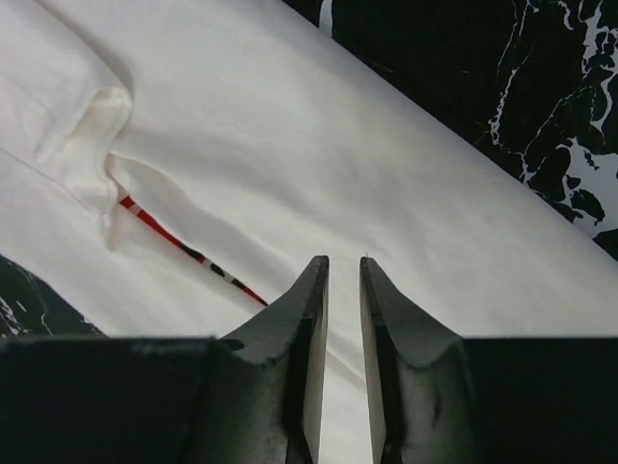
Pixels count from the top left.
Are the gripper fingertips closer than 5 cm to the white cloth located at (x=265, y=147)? No
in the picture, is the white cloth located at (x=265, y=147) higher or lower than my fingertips Higher
